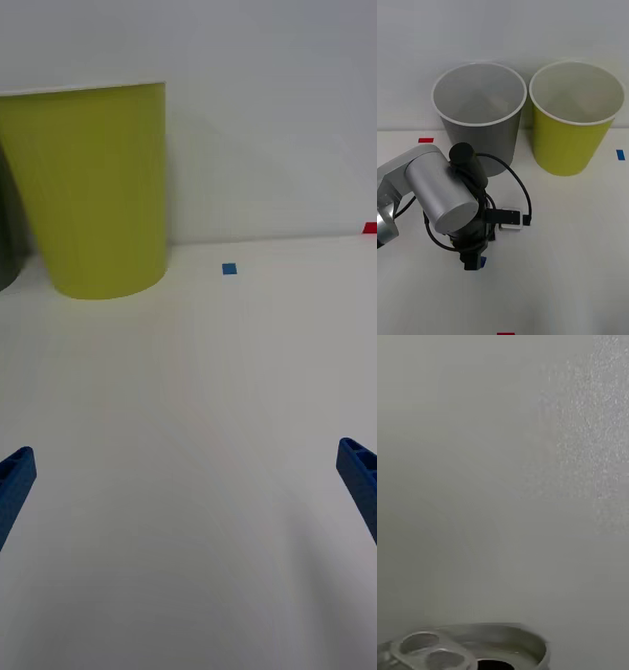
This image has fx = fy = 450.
Q1. Point column 601, row 450 is how far from the camera?
A) 0.128 m B) 1.056 m C) 0.259 m D) 0.523 m
A1. A

Q2. Estimate the camera's range to point column 602, row 417.
A) 0.128 m B) 0.232 m
A2. A

Q3. Distance from point column 601, row 450 to point column 488, row 401?
A) 0.016 m B) 0.074 m C) 0.035 m
A3. C

